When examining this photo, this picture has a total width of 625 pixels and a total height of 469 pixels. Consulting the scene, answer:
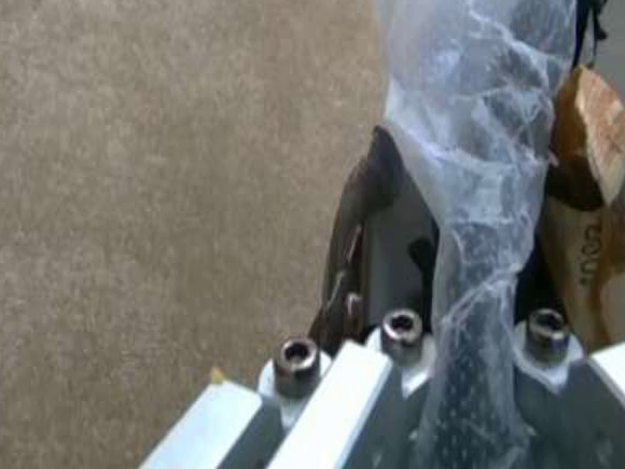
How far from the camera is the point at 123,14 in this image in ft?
1.99

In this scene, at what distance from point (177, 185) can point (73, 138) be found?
0.10 metres

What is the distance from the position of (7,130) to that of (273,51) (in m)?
0.27

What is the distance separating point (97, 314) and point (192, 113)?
0.19 m

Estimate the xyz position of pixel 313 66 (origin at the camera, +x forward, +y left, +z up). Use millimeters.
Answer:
(633, -3, 152)

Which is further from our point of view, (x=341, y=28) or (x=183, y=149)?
(x=341, y=28)

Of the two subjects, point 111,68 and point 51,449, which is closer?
point 51,449

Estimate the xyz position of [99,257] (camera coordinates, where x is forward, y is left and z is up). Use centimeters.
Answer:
(46.1, 17.2, -1.3)

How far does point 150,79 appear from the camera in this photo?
56.9 cm

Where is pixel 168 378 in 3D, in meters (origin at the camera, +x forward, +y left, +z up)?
(0.423, 0.107, -0.082)

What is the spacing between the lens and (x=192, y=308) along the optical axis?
454 mm

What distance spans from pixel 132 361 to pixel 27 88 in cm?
24.2

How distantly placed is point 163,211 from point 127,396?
13.3 cm

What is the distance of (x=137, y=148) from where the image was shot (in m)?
0.52

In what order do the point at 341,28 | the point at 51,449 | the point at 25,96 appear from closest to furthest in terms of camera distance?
the point at 51,449 < the point at 25,96 < the point at 341,28

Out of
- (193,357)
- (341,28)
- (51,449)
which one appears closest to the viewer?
(51,449)

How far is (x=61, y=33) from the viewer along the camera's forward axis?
22.56 inches

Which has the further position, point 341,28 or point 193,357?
point 341,28

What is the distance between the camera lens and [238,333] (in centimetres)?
45.0

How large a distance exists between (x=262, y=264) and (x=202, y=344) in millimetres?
77

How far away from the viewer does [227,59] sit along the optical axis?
0.61 meters

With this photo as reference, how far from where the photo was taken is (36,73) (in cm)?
54.1

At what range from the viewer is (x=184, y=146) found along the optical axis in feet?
1.75
